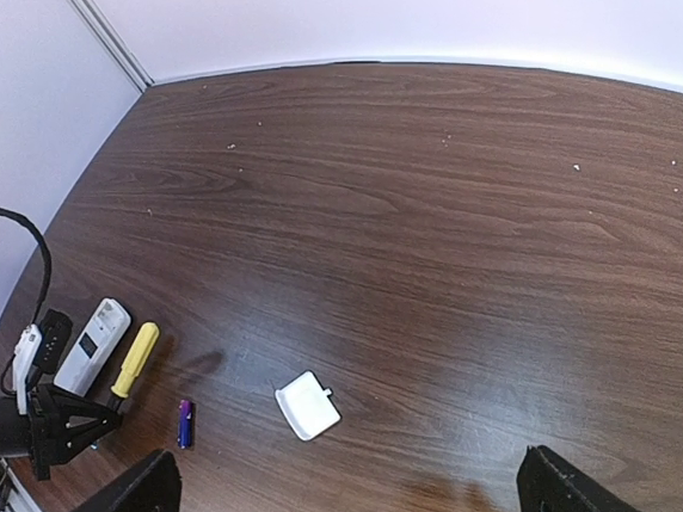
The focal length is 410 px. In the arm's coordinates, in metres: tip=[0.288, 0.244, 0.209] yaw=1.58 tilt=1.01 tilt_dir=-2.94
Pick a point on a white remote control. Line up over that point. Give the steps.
White remote control: pixel (105, 329)
Spot straight below the gripper: (434, 483)
Gap right in the picture ≈ -0.337 m
Gap up in the picture ≈ 0.150 m
Picture right, in the arm's axes = (cos(yaw), sin(yaw)) = (cos(1.58), sin(1.58)) = (-0.009, 1.000)
Picture up, in the arm's axes = (-sin(yaw), cos(yaw)) = (-1.000, -0.009)
Move = gap right × picture right + gap up × picture up = -0.337 × (-0.009, 1.000) + 0.150 × (-1.000, -0.009) = (-0.147, -0.338) m
Target = tip + move = (0.288, 0.244) + (-0.147, -0.338) = (0.141, -0.094) m
Length of the move = √((-0.147)² + (-0.338)²) = 0.369 m
Lined up already (within 0.02 m)? 0.369 ≥ 0.02, so no
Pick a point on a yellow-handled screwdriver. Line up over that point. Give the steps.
Yellow-handled screwdriver: pixel (148, 335)
Spot straight below the gripper: (434, 483)
Gap right in the picture ≈ -0.259 m
Gap up in the picture ≈ 0.134 m
Picture right, in the arm's axes = (cos(yaw), sin(yaw)) = (cos(1.58), sin(1.58)) = (-0.009, 1.000)
Picture up, in the arm's axes = (-sin(yaw), cos(yaw)) = (-1.000, -0.009)
Move = gap right × picture right + gap up × picture up = -0.259 × (-0.009, 1.000) + 0.134 × (-1.000, -0.009) = (-0.132, -0.260) m
Target = tip + move = (0.288, 0.244) + (-0.132, -0.260) = (0.156, -0.016) m
Length of the move = √((-0.132)² + (-0.260)²) = 0.292 m
Lined up already (within 0.02 m)? 0.292 ≥ 0.02, so no
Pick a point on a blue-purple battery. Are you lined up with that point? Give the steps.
Blue-purple battery: pixel (185, 407)
Spot straight below the gripper: (434, 483)
Gap right in the picture ≈ -0.212 m
Gap up in the picture ≈ 0.066 m
Picture right, in the arm's axes = (cos(yaw), sin(yaw)) = (cos(1.58), sin(1.58)) = (-0.009, 1.000)
Picture up, in the arm's axes = (-sin(yaw), cos(yaw)) = (-1.000, -0.009)
Move = gap right × picture right + gap up × picture up = -0.212 × (-0.009, 1.000) + 0.066 × (-1.000, -0.009) = (-0.064, -0.213) m
Target = tip + move = (0.288, 0.244) + (-0.064, -0.213) = (0.224, 0.031) m
Length of the move = √((-0.064)² + (-0.213)²) = 0.222 m
Lined up (within 0.02 m)? 0.222 ≥ 0.02, so no
